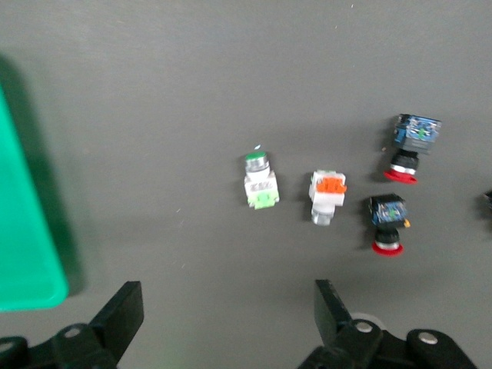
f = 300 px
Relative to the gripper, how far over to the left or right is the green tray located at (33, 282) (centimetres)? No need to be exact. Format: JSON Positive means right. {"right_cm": -30}
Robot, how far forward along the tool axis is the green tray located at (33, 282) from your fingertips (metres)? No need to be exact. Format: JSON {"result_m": 0.25}
